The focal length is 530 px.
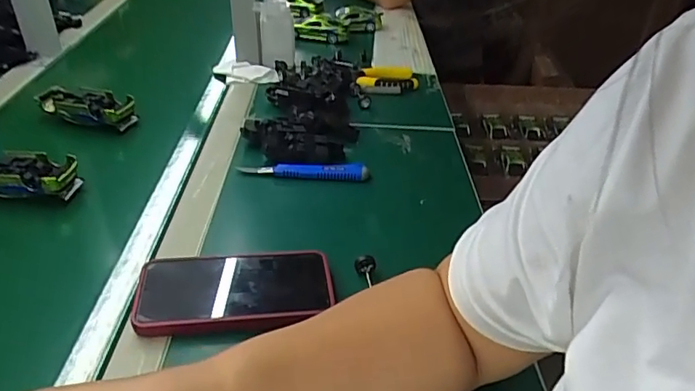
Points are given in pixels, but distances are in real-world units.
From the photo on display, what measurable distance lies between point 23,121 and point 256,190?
1.087 ft

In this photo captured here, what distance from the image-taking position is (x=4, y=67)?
0.800 meters

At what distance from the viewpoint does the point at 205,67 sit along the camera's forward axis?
3.355ft

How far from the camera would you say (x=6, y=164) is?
22.55 inches

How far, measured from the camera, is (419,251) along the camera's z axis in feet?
1.940

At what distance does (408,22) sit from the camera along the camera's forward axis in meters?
1.098

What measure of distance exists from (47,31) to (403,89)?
565mm

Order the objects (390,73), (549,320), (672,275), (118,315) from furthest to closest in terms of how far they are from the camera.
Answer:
(390,73) → (118,315) → (549,320) → (672,275)

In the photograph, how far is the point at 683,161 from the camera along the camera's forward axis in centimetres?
20.9

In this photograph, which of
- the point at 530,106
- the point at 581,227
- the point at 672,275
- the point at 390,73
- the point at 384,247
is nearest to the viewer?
the point at 672,275

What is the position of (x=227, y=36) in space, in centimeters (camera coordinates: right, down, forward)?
(-20.4, -27.1, 90.8)

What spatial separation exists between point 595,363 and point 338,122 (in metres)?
0.531

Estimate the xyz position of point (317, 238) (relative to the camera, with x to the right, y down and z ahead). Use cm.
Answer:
(-3.3, 4.7, 58.3)

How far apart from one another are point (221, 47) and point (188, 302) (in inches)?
24.41

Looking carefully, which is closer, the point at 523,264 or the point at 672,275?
the point at 672,275

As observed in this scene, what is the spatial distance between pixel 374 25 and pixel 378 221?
0.586 metres

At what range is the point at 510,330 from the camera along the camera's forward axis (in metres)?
0.324

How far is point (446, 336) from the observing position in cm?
33.7

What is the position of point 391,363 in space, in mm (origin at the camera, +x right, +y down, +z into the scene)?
(26, 98, 311)

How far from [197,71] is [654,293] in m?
0.963

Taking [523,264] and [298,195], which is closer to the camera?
[523,264]

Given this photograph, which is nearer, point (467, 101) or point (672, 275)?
point (672, 275)

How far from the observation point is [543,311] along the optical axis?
0.941 feet
